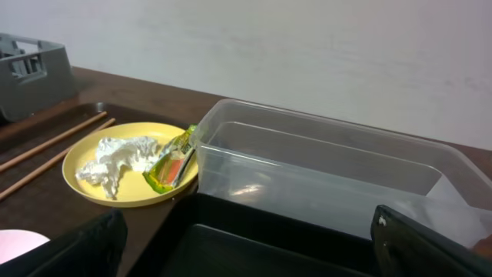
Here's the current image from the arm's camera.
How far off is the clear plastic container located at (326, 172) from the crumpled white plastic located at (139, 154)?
273 mm

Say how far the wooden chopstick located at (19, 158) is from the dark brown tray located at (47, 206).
113 mm

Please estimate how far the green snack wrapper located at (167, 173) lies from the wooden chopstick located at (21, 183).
172 mm

